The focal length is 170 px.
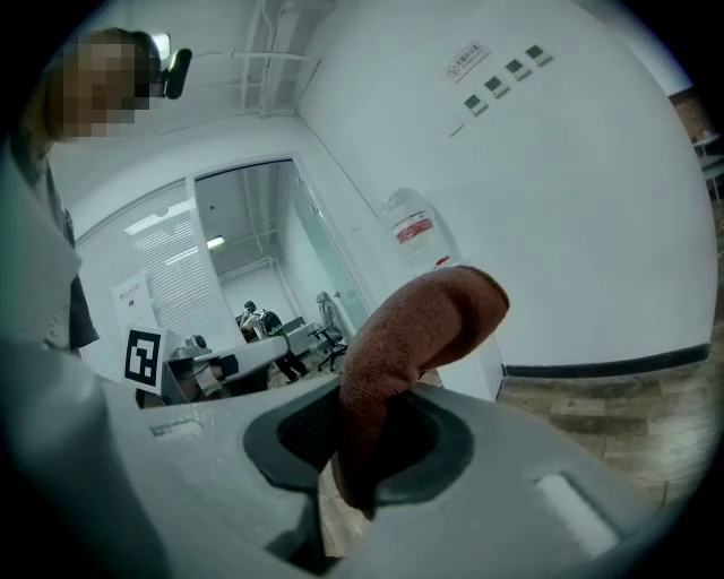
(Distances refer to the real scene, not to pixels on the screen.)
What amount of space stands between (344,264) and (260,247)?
12.932 ft

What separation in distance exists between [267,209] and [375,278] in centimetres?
325.1

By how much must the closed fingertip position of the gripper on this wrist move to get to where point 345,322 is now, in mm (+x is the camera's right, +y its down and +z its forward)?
(-236, 435, 2532)

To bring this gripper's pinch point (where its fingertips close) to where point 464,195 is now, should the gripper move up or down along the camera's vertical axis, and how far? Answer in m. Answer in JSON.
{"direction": "up", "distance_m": 0.523}

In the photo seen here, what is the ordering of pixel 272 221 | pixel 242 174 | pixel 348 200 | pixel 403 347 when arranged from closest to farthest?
pixel 403 347
pixel 348 200
pixel 242 174
pixel 272 221

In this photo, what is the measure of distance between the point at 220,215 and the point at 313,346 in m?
3.152

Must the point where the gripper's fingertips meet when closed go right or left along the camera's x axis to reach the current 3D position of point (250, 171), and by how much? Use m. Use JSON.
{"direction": "left", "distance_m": 1.833}

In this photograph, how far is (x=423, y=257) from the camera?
789mm

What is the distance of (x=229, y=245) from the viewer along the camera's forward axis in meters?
3.462

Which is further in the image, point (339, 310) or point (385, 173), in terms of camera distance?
point (339, 310)

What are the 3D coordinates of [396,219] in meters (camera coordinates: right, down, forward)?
(0.174, -0.355, 0.794)

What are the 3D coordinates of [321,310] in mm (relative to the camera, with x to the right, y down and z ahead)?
(-703, 334, 2998)

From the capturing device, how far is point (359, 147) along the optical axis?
1014 mm

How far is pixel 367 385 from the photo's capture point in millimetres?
78

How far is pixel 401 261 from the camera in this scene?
1207 millimetres

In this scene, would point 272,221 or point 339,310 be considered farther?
point 272,221

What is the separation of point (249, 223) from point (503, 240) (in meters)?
4.322

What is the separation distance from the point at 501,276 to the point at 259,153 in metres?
2.006

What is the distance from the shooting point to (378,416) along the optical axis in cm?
7.8

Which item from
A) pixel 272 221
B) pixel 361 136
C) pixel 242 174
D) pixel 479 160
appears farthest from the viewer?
pixel 272 221

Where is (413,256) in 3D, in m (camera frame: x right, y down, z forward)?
(0.259, -0.177, 0.813)

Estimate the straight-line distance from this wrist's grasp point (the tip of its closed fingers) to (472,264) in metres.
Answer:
0.946

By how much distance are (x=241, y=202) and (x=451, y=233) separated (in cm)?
367.2

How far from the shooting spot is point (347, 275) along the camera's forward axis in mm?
1321

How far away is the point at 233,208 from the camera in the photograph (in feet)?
8.882

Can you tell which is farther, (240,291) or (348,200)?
(240,291)

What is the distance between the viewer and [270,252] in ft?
13.914
